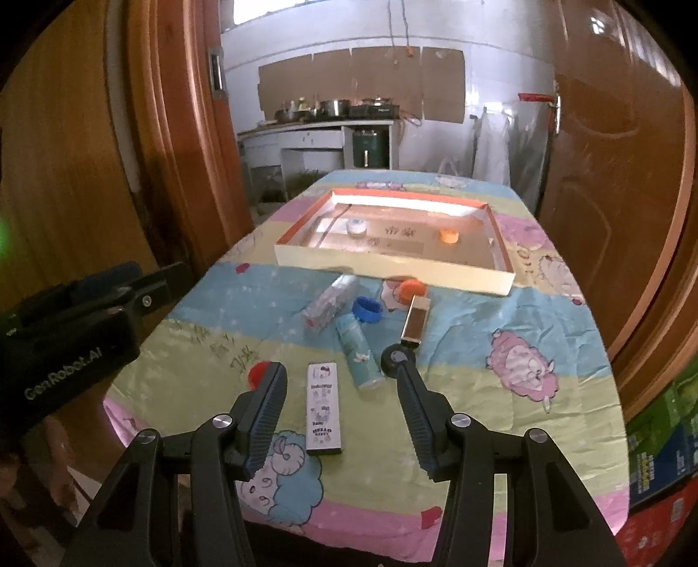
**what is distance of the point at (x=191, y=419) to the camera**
19.0 cm

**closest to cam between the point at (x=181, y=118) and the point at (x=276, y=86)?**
the point at (x=181, y=118)

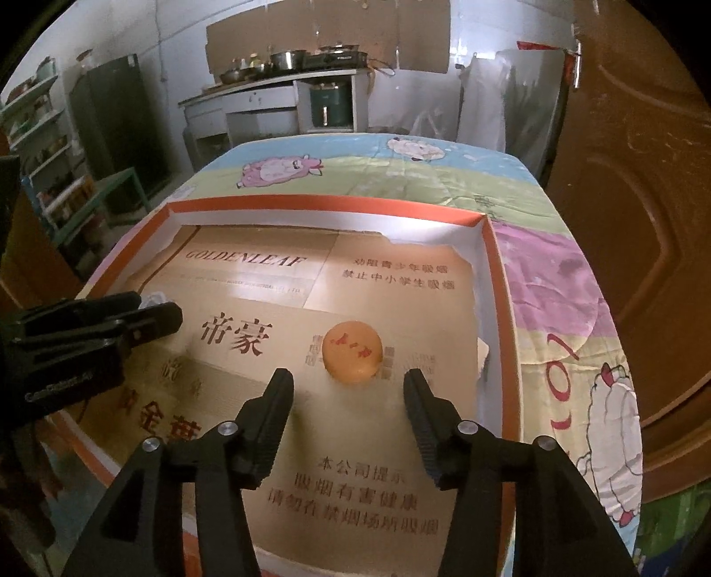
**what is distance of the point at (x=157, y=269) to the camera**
20.0 cm

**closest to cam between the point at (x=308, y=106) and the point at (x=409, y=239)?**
the point at (x=409, y=239)

